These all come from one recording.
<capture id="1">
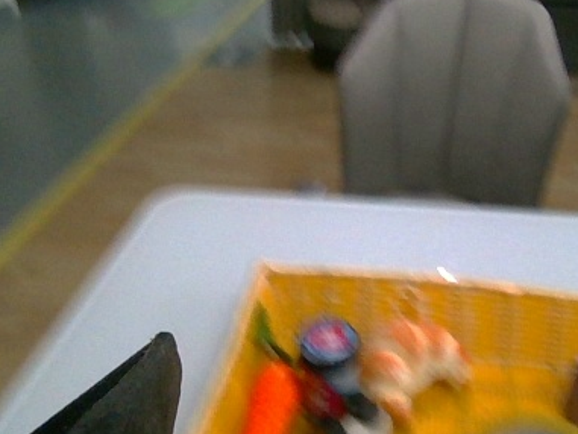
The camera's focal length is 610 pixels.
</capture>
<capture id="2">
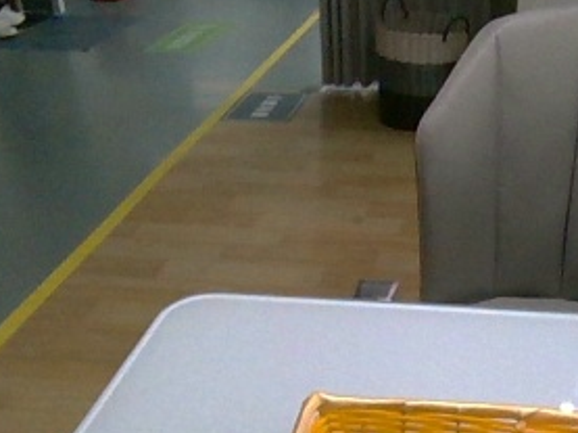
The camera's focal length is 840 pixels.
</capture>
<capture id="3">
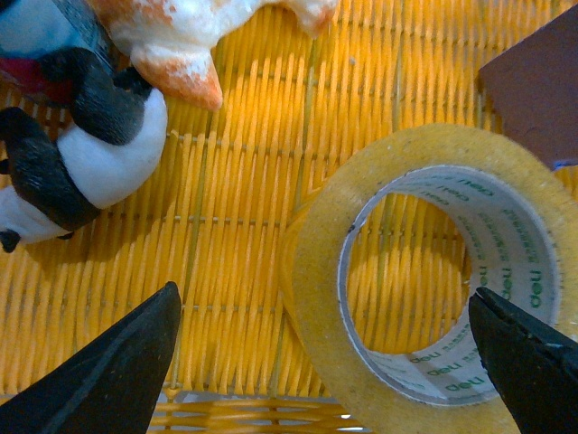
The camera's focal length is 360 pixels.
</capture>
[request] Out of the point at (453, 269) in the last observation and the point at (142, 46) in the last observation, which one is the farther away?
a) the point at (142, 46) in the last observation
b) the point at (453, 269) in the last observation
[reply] b) the point at (453, 269) in the last observation
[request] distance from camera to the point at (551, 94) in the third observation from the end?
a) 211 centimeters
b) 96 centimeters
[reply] b) 96 centimeters
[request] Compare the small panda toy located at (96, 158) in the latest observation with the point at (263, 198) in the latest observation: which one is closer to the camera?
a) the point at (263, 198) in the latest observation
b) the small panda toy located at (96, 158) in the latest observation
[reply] b) the small panda toy located at (96, 158) in the latest observation
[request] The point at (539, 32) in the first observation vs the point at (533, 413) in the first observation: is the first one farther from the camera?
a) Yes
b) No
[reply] a) Yes
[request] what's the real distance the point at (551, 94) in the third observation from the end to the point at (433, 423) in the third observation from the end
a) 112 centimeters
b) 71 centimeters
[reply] b) 71 centimeters
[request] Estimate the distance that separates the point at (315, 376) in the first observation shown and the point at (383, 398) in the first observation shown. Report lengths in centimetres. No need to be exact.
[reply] 6 centimeters
